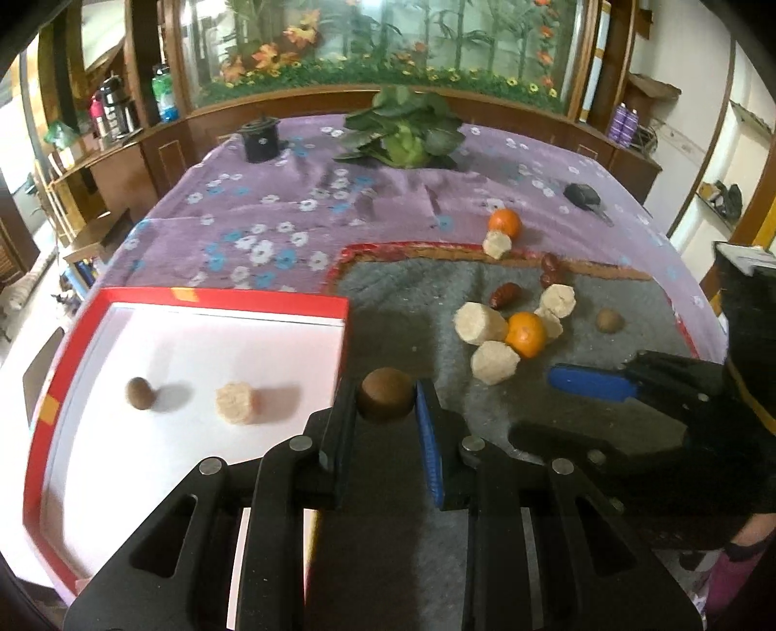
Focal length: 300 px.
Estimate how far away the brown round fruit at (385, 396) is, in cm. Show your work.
Actual size ≈ 2.2 cm
Endpoints: (385, 367), (385, 423)
Size in pixels = 423 - 367 = 56 px
Distance = focal length * actual size / size in pixels = 300 * 2.2 / 56 = 11.8 cm
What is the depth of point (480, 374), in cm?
17.8
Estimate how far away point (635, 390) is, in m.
0.124
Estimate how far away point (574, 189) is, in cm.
35.3
